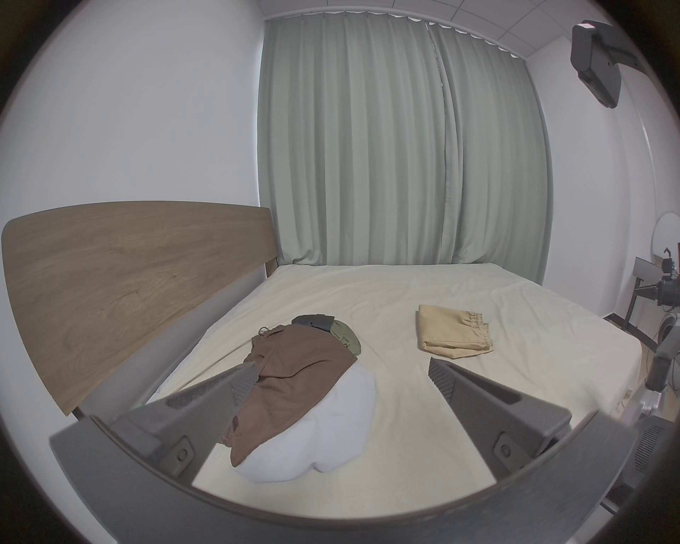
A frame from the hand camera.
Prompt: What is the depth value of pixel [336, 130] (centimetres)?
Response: 119.1 centimetres

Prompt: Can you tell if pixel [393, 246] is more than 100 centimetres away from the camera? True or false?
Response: True

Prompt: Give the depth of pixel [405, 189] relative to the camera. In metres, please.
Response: 1.302 metres

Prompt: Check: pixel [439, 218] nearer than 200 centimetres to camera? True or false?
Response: True

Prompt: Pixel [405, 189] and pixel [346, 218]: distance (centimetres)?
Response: 51.2 centimetres

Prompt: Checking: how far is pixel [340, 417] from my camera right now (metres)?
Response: 0.298 metres

